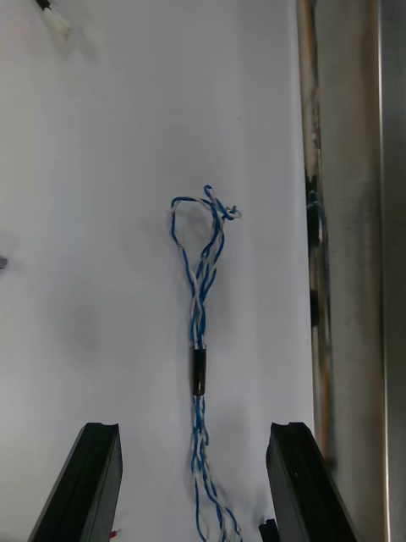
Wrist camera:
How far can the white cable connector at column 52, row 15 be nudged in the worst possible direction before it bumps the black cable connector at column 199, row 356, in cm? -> 12.1 cm.
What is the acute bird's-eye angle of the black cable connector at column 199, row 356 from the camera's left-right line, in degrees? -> 89 deg.
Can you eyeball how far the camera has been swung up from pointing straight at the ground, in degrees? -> 13 deg.
